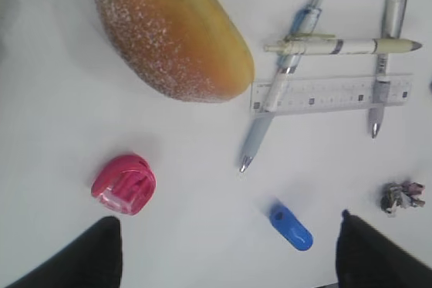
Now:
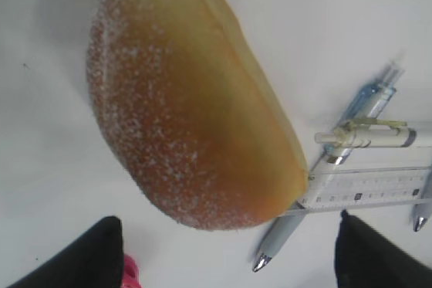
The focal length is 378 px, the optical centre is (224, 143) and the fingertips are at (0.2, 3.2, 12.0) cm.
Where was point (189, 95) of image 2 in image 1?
out of view
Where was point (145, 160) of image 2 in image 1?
[134, 35]
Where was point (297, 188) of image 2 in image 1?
[245, 67]
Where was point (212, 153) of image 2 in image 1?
[175, 29]
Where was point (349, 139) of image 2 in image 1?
[289, 47]
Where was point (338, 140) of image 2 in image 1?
[281, 48]
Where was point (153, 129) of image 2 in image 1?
[136, 13]
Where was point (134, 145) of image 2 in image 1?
[127, 26]
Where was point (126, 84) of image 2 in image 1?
out of view
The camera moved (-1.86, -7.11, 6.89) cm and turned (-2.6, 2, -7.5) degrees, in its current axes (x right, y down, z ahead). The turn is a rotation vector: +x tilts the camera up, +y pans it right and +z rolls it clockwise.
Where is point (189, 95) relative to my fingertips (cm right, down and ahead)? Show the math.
Match in image 1: out of view, so can't triangulate
Depth by eye ≈ 10.7 cm
Right of the camera = (x − centre x) × depth / focal length = (189 − 224) × 10.7 / 378 = -1.0 cm
Down from the camera = (y − centre y) × depth / focal length = (95 − 143) × 10.7 / 378 = -1.4 cm
From the fingertips = (right, down, depth) − fingertips = (-1.0, -1.4, 10.7) − (0.2, 3.2, 12.0) = (-1.2, -4.6, -1.3) cm
If I closed now, would that point be between the fingertips? no
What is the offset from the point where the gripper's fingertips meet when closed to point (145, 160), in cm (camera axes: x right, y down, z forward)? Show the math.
Match in image 1: (134, 35)
Lens distortion: small
Corrected for the turn = (134, 35) rotated by (2.6, -2, 7.5) degrees = (135, 3)
Parallax in y = 3 − 160 = -157 px
Pixels from centre = 3 − 143 = -140 px
Depth = (focal length × move down − pixels from centre × move ahead) / parallax = (378 × (-7.11) − (-140) × 6.89) / (-157) = (-2687.58 − (-964.6)) / (-157) = -1722.98 / (-157) = 11.0 cm
Right of the camera = (x − centre x) × depth / focal length = (145 − 224) × 11.0 / 378 = -2.3 cm
Down from the camera = (y − centre y) × depth / focal length = (160 − 143) × 11.0 / 378 = 0.5 cm
From the fingertips = (right, down, depth) − fingertips = (-2.3, 0.5, 11.0) − (0.2, 3.2, 12.0) = (-2.5, -2.7, -1.0) cm
If I closed now, would that point be between the fingertips? no
